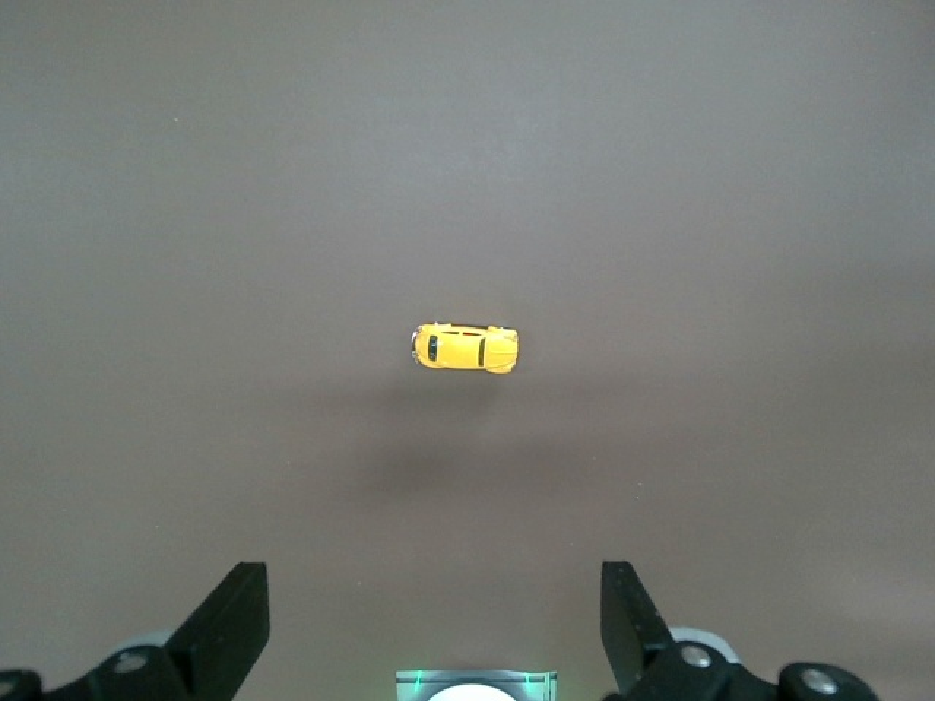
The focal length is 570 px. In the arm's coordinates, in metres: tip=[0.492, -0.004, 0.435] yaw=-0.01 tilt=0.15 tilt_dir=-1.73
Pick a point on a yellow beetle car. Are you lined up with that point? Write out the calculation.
Yellow beetle car: pixel (443, 346)
Where the gripper would land: (471, 318)
Error right in the image ≈ -0.028 m
Error up in the image ≈ -0.022 m
Image right, in the arm's axes = (cos(yaw), sin(yaw)) = (cos(-0.01), sin(-0.01)) = (1.000, -0.010)
Image up, in the arm's axes = (-sin(yaw), cos(yaw)) = (0.010, 1.000)
Move = error right × image right + error up × image up = -0.028 × (1.000, -0.010) + (-0.022) × (0.010, 1.000) = (-0.028, -0.022) m
Goal = tip + move = (0.492, -0.004) + (-0.028, -0.022) = (0.464, -0.026) m
Length of the move = √((-0.028)² + (-0.022)²) = 0.036 m
Lined up (within 0.02 m)? 0.036 ≥ 0.02, so no
